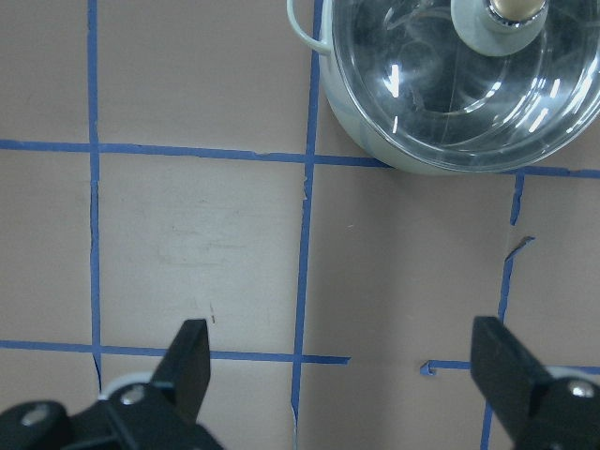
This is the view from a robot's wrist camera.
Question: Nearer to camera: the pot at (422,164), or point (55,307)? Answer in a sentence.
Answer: Of the two, the pot at (422,164) and point (55,307), the one nearest the camera is the pot at (422,164).

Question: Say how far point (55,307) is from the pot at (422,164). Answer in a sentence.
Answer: The distance from point (55,307) to the pot at (422,164) is 43.9 centimeters.

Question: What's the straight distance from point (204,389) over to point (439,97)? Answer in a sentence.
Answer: The actual distance between point (204,389) and point (439,97) is close to 37.4 centimeters.

